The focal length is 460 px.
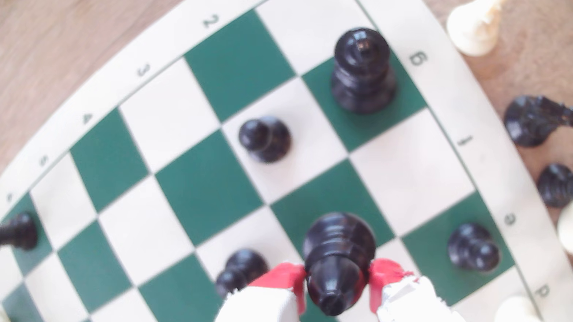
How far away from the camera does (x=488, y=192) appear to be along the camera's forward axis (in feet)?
0.54

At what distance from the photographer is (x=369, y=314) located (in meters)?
0.17

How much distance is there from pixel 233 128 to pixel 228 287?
0.211 feet

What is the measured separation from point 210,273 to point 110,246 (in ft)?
0.17

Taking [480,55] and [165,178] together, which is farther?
[165,178]

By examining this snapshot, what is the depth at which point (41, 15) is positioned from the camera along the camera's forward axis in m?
0.20

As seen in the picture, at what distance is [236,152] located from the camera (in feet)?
0.59

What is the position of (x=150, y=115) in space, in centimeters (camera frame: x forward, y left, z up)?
(18.8, 6.0, 2.0)

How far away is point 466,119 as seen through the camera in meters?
0.17

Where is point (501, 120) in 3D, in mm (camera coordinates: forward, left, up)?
(164, -85, 17)

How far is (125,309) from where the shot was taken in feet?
0.62

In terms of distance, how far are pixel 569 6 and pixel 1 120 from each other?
1.003ft

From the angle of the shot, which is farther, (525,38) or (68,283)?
(68,283)

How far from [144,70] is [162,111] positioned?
0.02m

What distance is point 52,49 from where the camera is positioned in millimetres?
202

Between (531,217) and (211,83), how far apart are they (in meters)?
0.14

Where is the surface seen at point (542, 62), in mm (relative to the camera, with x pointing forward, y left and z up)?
(161, -107, 44)

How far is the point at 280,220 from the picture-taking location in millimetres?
178

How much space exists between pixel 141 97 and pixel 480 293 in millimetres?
167

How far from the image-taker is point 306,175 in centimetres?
17.6
